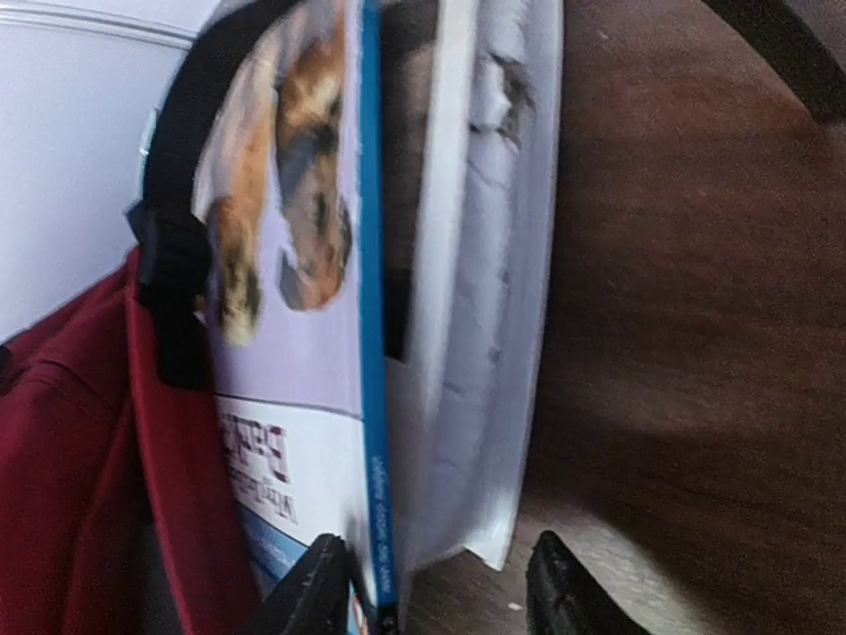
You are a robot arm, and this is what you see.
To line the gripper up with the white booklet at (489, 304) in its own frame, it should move 10 millimeters to the right and 53 millimeters up.
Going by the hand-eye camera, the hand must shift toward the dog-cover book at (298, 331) up.
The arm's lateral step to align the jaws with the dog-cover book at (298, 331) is 34 millimeters to the left.
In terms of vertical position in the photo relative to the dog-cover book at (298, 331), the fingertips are further down.
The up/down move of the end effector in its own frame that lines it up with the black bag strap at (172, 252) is 49 millimeters up.
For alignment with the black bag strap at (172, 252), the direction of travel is left.
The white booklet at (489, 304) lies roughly 58 millimeters from the fingertips.
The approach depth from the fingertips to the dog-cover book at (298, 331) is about 33 millimeters.
